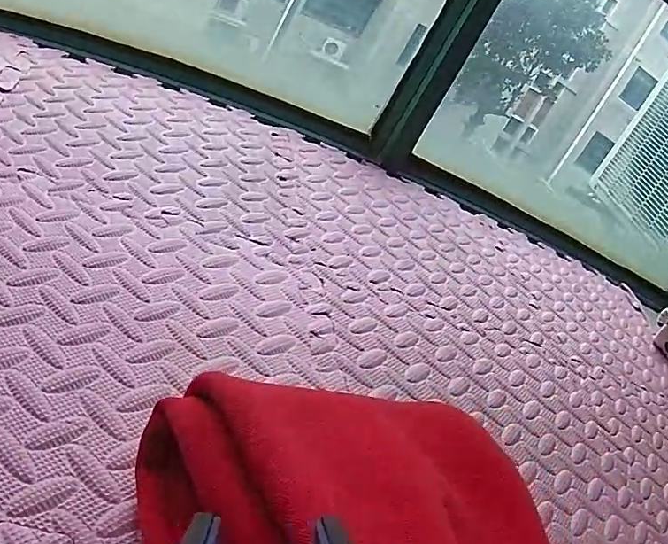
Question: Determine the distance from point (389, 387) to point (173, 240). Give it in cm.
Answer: ~18.1 centimetres

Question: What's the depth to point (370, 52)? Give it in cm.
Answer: ~78.3 centimetres

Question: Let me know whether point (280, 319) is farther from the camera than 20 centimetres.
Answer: Yes

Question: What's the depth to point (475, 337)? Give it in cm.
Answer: ~55.9 centimetres

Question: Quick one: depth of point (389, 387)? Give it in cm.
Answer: ~43.5 centimetres

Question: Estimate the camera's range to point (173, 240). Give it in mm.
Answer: ~454 millimetres

